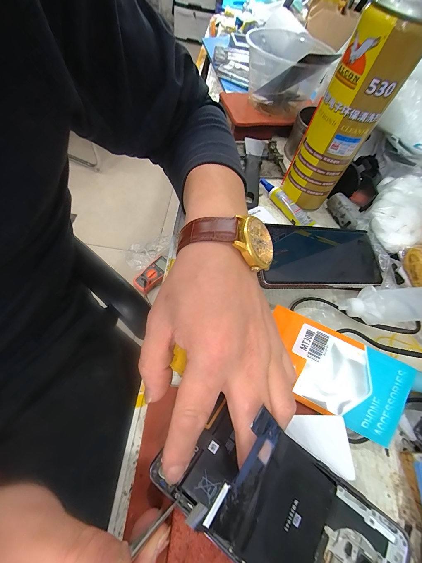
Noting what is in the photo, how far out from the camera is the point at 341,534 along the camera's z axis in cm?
15.2

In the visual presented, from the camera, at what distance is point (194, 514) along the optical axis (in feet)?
0.390

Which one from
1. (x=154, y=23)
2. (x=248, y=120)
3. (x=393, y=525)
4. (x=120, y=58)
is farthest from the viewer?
(x=248, y=120)

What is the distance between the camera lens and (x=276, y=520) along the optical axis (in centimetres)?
13.6

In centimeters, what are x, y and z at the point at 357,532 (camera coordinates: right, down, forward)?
(9.1, 15.6, 15.3)

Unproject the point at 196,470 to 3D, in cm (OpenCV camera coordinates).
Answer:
(-1.0, 12.3, 16.0)

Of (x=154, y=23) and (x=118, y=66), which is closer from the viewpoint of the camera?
(x=118, y=66)

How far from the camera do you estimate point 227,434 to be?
6.76 inches

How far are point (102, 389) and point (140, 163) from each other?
58.19 inches

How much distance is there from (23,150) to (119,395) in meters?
0.300

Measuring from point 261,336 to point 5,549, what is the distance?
167 millimetres

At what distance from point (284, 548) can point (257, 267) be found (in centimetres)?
16.2

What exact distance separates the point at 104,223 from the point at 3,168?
1.323 m

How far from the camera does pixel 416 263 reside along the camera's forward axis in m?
0.277

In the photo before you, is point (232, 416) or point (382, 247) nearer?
point (232, 416)

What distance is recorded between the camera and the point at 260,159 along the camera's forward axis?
39.2 centimetres

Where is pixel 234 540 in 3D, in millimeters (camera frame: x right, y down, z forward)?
(12, 126, 120)

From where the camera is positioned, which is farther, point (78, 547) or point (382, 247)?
point (382, 247)

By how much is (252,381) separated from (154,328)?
70mm

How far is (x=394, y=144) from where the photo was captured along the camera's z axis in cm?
34.7

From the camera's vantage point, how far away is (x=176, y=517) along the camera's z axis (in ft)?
0.500

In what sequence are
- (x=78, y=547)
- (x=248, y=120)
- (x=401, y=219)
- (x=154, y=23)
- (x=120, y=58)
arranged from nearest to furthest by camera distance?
(x=78, y=547) < (x=120, y=58) < (x=154, y=23) < (x=401, y=219) < (x=248, y=120)

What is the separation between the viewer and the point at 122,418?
12.68 inches
